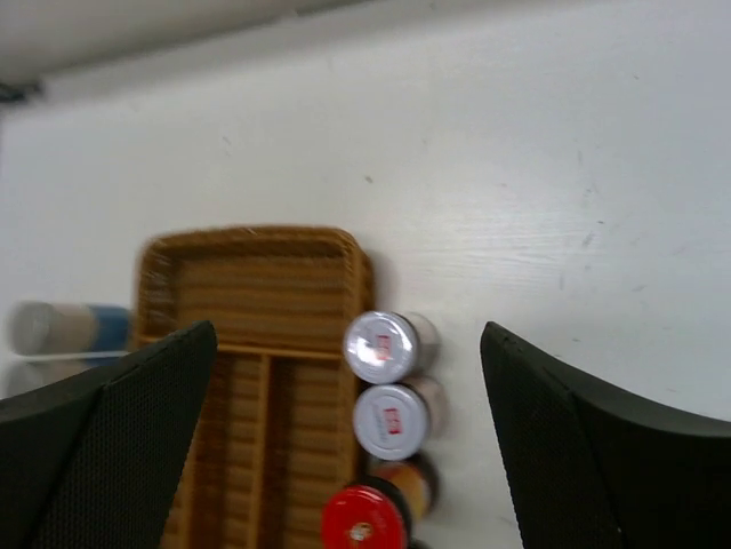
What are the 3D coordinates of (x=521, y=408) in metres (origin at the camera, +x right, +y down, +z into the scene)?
(0.038, 0.031, 0.110)

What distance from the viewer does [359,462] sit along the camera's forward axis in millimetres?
424

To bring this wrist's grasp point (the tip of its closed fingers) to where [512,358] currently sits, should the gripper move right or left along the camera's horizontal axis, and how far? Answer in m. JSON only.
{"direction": "right", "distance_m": 0.044}

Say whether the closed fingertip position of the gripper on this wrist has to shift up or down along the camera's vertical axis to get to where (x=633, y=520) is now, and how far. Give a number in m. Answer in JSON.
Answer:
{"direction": "down", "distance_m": 0.020}

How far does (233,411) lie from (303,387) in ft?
0.328

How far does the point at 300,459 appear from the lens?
1.607 feet

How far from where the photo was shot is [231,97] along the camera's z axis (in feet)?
1.950

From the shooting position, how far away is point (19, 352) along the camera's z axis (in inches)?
18.69

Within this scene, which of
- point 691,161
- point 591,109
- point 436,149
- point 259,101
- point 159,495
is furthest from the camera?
point 259,101

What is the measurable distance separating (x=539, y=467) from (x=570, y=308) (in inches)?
13.86

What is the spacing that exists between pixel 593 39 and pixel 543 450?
18.57 inches

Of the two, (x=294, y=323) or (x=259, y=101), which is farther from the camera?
(x=259, y=101)

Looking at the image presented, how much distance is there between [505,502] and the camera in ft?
1.373

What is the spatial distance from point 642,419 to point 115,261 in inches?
27.64

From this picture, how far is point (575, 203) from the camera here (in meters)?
0.424

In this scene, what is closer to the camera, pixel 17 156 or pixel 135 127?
pixel 135 127

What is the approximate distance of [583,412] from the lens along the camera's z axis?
0.261 ft

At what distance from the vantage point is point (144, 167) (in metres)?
0.640

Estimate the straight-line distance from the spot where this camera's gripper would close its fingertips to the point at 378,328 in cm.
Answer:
23.5

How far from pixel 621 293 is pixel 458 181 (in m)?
0.189

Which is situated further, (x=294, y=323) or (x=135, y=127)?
(x=135, y=127)

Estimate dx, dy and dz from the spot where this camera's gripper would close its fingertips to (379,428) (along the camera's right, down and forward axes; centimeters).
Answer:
(1.8, 10.6, 22.4)

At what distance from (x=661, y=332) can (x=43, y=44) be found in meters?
0.887

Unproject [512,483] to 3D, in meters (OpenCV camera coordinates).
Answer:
(0.039, 0.053, 0.118)

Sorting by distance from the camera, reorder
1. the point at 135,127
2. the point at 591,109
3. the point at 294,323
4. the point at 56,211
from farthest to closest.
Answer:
the point at 56,211 > the point at 135,127 > the point at 294,323 > the point at 591,109

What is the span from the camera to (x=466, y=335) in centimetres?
44.8

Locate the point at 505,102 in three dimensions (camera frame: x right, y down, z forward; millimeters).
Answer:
(144, -184, 459)
